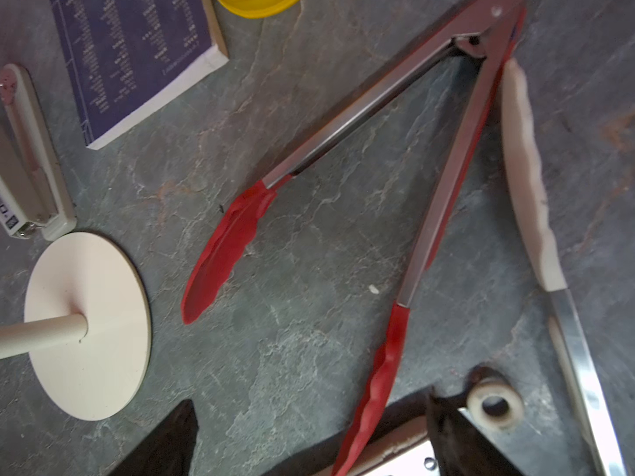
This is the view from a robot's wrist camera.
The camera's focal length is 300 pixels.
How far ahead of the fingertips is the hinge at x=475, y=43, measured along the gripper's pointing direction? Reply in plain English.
4.0 inches or so.
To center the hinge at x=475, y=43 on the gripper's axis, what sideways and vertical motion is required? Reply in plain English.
Go 3.0 inches right and 4.2 inches up.
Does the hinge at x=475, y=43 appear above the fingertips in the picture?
Yes.
